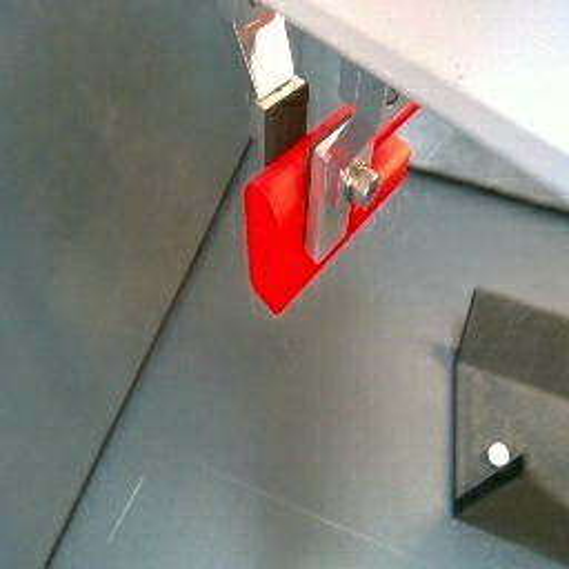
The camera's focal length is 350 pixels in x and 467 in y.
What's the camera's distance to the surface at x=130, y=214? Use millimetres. 242
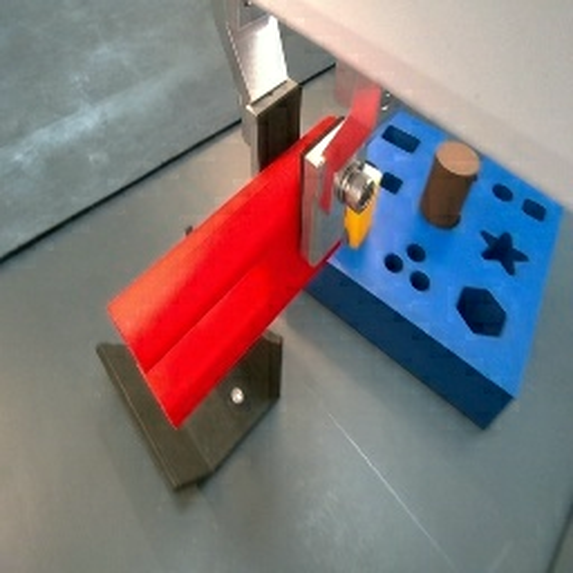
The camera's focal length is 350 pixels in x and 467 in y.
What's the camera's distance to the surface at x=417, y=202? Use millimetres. 369
